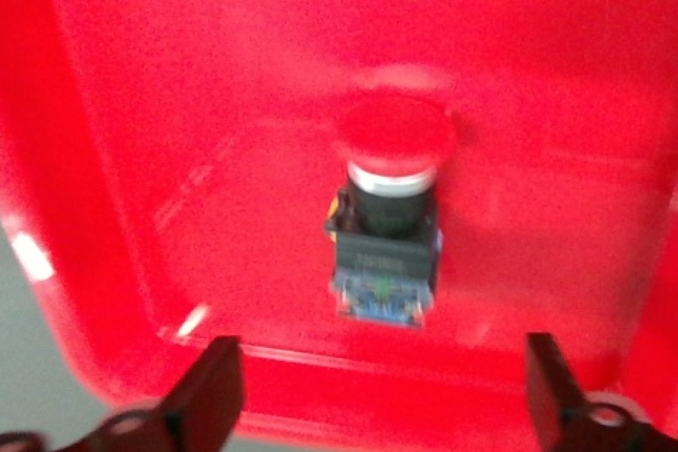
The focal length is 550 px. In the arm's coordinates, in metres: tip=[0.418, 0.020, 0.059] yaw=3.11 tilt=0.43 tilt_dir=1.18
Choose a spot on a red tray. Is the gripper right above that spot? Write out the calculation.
Red tray: pixel (626, 0)
Going straight down, the gripper lands at: (404, 306)
Error right in the image ~ 0.064 m
Error up in the image ~ 0.098 m
Image right, in the arm's axes = (cos(yaw), sin(yaw)) = (cos(3.11), sin(3.11)) = (-1.000, 0.032)
Image up, in the arm's axes = (-sin(yaw), cos(yaw)) = (-0.032, -1.000)
Move = error right * image right + error up * image up = 0.064 * (-1.000, 0.032) + 0.098 * (-0.032, -1.000) = (-0.067, -0.096) m
Target = tip + move = (0.418, 0.020) + (-0.067, -0.096) = (0.351, -0.076) m
Length of the move = sqrt((-0.067)**2 + (-0.096)**2) = 0.117 m
Lined up (within 0.02 m)? 0.117 >= 0.02, so no
